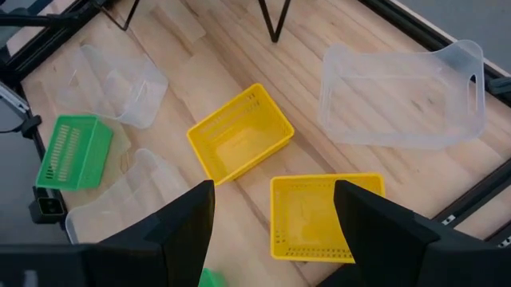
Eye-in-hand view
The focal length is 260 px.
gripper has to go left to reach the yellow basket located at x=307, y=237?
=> no
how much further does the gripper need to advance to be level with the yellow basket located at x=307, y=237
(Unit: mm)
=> 224 millimeters forward.
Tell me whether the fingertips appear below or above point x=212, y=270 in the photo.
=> Above.
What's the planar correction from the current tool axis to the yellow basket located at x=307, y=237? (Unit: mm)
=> 73 millimeters right, then 215 millimeters down.
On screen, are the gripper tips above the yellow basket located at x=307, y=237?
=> Yes.
